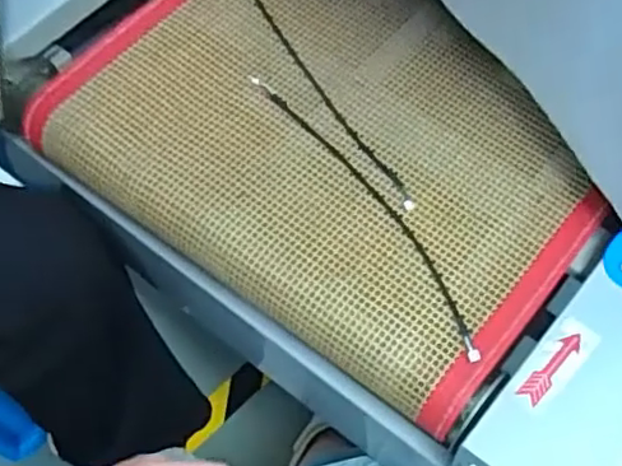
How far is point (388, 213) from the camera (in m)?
0.531
